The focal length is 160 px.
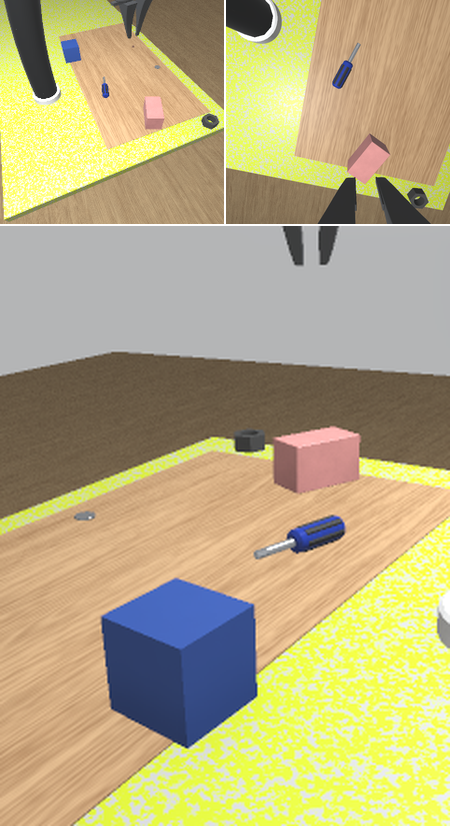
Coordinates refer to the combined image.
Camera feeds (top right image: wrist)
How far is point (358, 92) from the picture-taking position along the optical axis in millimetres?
335

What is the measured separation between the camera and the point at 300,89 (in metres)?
0.348

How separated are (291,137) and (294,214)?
118.2cm

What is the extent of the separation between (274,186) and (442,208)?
1170 millimetres

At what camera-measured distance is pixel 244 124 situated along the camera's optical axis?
0.376 meters

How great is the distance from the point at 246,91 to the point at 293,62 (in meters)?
0.122

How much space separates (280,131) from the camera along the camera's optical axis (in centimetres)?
37.0

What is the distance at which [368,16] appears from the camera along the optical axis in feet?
1.002

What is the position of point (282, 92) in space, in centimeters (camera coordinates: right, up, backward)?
(-11.8, 4.3, -35.3)

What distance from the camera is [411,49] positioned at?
12.11 inches

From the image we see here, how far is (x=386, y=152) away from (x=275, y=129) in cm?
24.9

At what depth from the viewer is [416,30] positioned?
0.300 meters

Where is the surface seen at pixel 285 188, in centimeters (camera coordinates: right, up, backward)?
(-38.7, -57.3, -122.3)

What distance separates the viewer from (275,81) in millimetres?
350

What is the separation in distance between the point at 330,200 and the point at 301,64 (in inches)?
45.74

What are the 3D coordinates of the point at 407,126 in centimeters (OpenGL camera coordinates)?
(15.6, -3.3, -33.8)

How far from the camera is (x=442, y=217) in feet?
3.762
